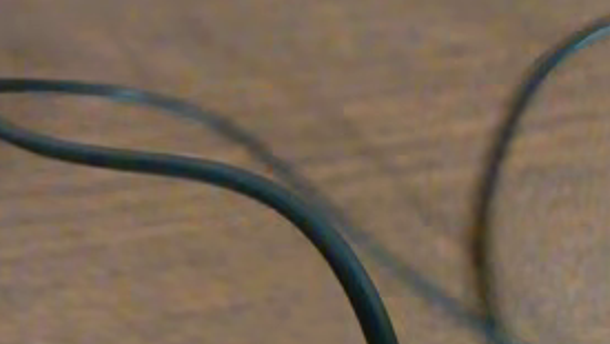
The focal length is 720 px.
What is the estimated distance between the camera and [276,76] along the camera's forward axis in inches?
9.72

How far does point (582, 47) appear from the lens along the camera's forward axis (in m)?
0.244

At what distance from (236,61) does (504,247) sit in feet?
0.356

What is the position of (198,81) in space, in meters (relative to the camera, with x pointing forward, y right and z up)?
(0.248, -0.034, 0.030)

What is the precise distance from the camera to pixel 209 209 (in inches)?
9.33

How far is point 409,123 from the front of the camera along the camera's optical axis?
24.1 centimetres

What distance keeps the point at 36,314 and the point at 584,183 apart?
0.179 meters

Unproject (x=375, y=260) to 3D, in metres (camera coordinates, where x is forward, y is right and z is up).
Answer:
(0.230, 0.023, -0.028)

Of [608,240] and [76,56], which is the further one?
[76,56]

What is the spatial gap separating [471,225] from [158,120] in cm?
10.7

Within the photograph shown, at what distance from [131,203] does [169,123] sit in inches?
1.12

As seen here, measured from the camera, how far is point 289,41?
25.0 centimetres

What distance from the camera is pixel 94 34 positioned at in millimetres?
253

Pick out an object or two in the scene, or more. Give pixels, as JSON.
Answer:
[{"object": "thin black cable", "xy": [349, 280]}]

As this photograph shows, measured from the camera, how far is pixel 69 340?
0.229m

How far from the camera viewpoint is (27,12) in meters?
0.256
